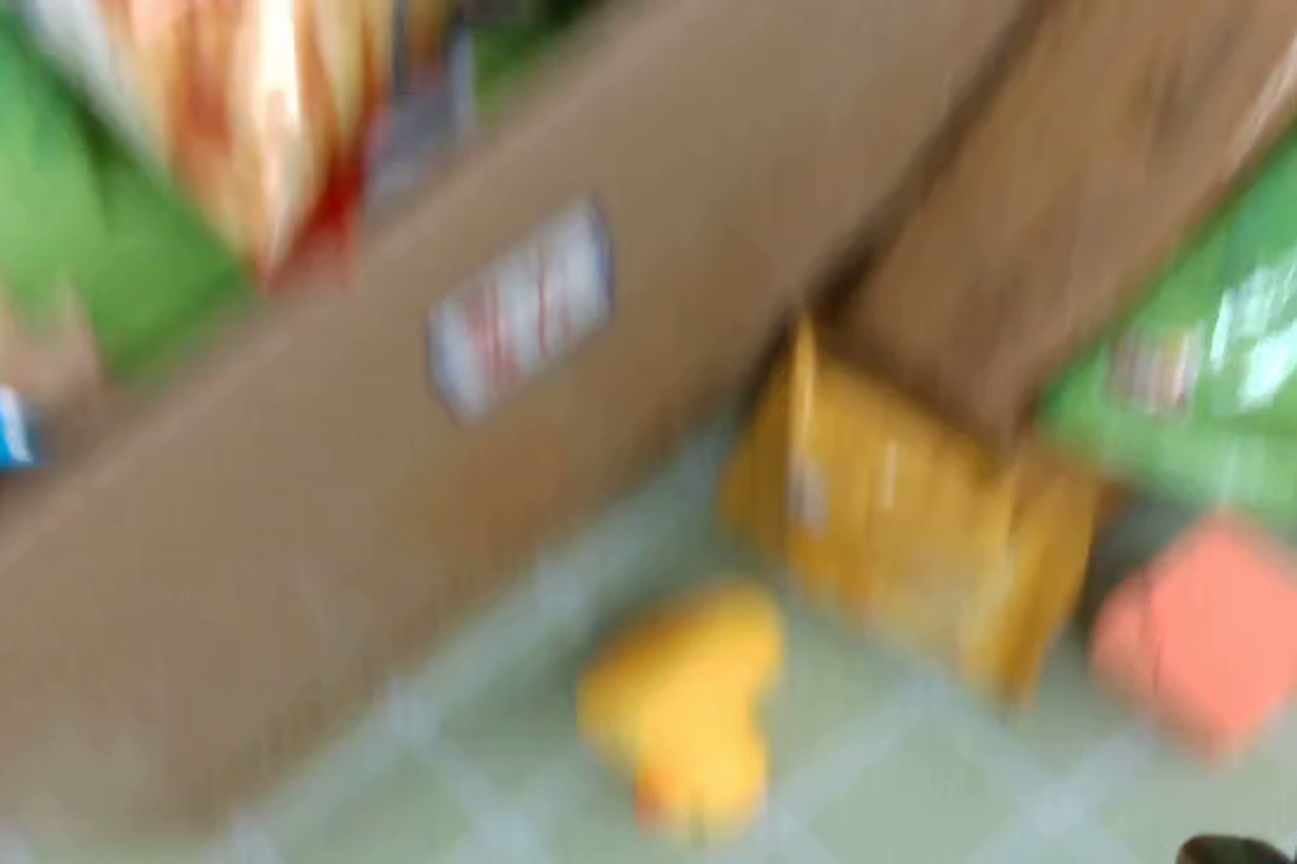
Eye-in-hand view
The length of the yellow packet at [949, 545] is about 7.8cm.
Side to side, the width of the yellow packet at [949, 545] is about 4.8cm.
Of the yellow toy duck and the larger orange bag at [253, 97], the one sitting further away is the yellow toy duck.
